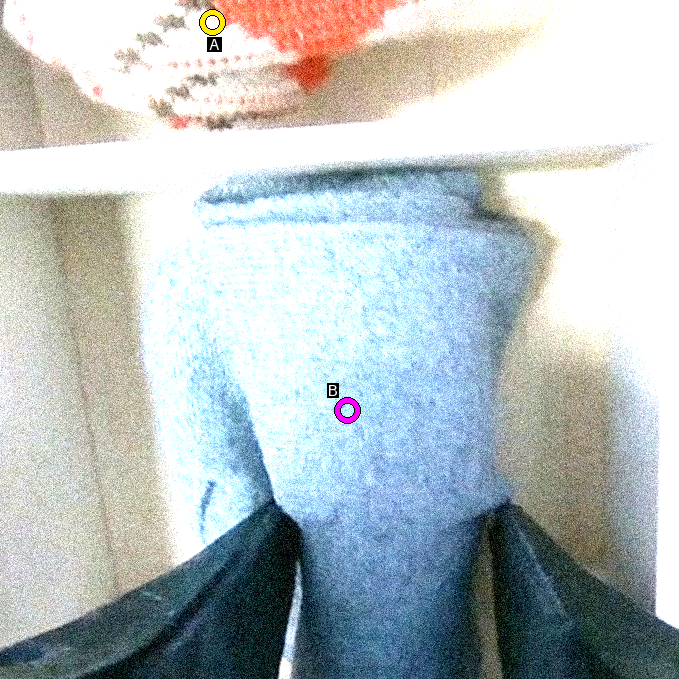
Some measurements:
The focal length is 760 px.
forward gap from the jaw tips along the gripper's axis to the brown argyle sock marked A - 19mm
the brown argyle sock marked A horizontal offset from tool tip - 21mm left
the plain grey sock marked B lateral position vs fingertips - 6mm left
